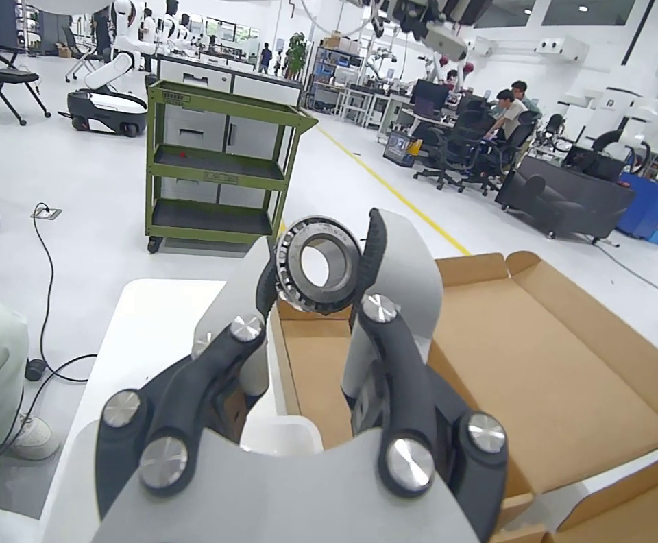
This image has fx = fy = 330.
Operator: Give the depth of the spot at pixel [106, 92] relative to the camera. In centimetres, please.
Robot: About 270.8 centimetres.
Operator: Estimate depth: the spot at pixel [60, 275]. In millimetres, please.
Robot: The depth is 1248 millimetres.
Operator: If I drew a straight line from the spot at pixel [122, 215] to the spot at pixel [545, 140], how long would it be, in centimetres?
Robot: Looks like 375.1 centimetres.
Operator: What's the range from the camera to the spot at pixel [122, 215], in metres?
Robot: 1.704 metres.
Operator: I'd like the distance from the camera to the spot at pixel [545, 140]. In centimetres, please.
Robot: 320.0 centimetres from the camera.
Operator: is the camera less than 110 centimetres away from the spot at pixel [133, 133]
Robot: no
